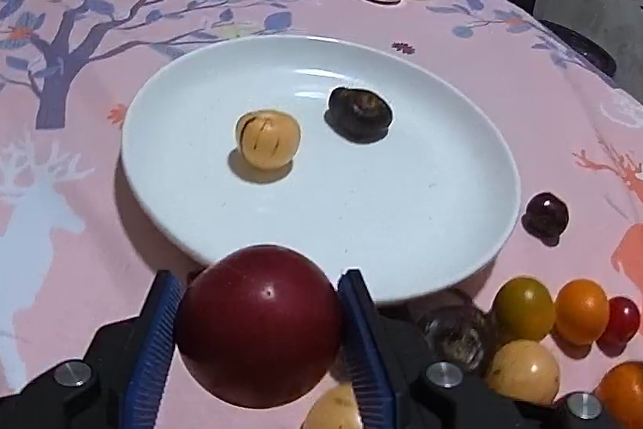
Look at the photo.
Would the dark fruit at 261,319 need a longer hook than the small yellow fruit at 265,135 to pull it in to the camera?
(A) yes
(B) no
B
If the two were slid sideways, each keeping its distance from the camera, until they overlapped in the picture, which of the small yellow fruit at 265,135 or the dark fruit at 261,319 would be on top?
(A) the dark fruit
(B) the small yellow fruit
A
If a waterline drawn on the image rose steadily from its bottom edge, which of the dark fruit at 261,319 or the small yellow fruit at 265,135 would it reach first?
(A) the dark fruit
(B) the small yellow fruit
A
